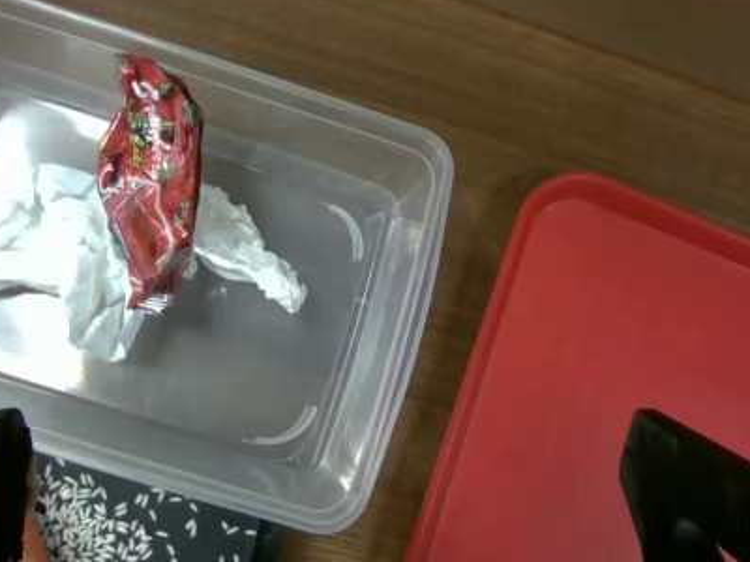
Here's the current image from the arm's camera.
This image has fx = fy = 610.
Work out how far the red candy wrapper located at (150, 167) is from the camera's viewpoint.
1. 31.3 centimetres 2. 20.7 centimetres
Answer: 1
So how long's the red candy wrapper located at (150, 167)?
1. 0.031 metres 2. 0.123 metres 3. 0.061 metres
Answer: 2
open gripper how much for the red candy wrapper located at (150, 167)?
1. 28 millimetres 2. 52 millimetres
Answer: 2
